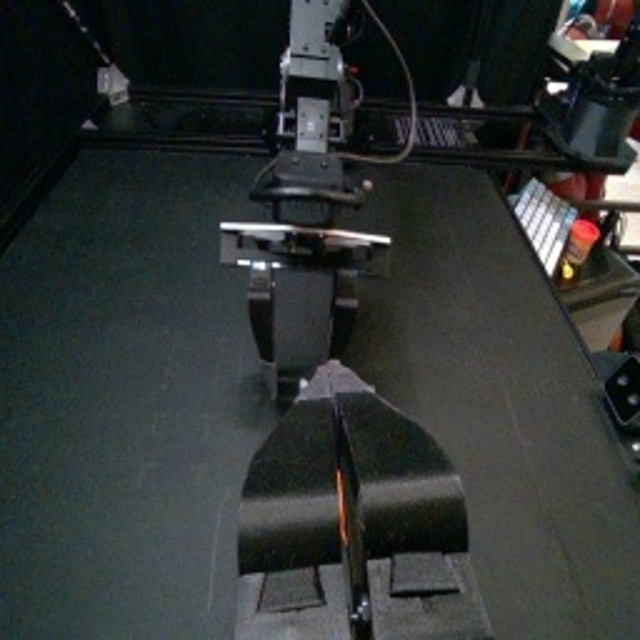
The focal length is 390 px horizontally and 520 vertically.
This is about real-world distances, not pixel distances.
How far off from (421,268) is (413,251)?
0.101 feet

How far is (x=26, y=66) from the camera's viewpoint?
61.1 cm

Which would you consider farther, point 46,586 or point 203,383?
point 203,383

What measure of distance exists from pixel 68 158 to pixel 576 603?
2.728 feet

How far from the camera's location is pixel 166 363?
42.9cm

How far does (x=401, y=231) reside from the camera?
60.1 cm

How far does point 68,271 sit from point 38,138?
0.256 metres

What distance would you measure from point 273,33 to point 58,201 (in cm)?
52.0

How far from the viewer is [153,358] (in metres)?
0.432

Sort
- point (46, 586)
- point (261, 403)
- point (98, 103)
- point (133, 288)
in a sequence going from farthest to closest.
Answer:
point (98, 103) > point (133, 288) > point (261, 403) > point (46, 586)

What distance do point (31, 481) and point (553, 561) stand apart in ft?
1.515

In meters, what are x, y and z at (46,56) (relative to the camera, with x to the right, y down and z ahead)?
(-0.460, -0.339, 0.652)

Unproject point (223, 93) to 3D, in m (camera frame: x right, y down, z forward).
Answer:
(-0.211, -0.381, 0.857)

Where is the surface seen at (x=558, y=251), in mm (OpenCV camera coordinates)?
(522, -120, 846)

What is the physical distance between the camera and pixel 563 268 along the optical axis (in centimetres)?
87.4

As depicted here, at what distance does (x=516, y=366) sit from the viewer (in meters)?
0.457

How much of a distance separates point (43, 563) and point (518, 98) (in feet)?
3.535

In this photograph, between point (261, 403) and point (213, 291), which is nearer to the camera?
point (261, 403)

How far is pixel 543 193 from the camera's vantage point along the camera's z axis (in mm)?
969

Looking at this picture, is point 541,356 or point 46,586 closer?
point 46,586

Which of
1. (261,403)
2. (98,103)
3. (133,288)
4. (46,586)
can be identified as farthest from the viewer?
(98,103)

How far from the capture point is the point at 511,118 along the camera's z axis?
2.836 ft

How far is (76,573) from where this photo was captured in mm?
306
